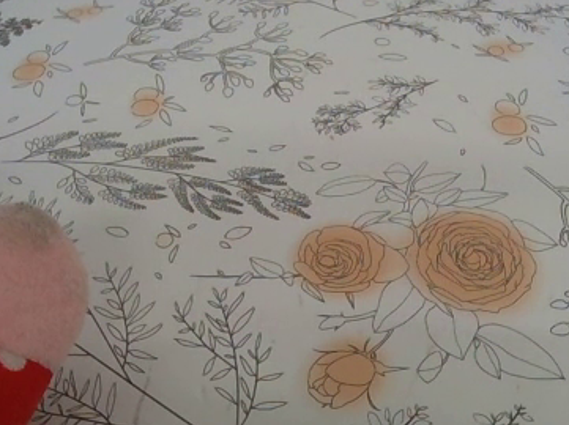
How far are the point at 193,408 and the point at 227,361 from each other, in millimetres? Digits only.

16

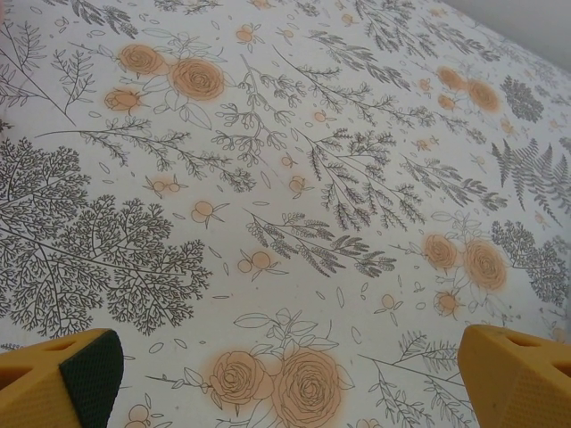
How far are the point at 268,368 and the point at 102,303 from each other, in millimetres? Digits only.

95

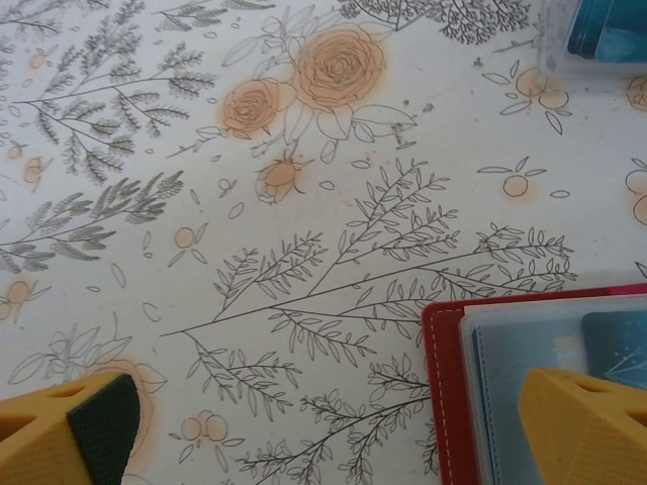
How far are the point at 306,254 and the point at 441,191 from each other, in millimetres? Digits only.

56

